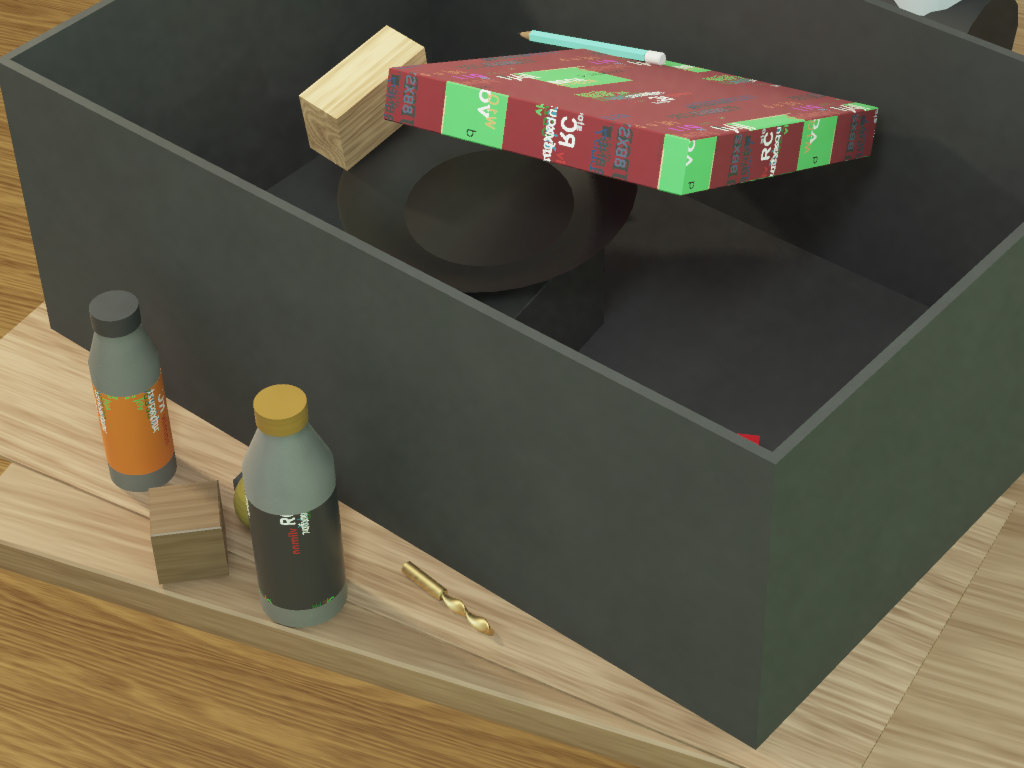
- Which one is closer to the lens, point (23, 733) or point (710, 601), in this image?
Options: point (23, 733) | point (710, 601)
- point (710, 601)
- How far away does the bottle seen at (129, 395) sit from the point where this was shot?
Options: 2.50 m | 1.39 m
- 1.39 m
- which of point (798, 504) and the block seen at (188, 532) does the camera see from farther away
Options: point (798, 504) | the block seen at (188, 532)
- the block seen at (188, 532)
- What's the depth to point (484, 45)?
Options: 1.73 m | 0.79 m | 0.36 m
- 1.73 m
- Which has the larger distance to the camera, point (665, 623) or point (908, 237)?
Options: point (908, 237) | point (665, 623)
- point (908, 237)
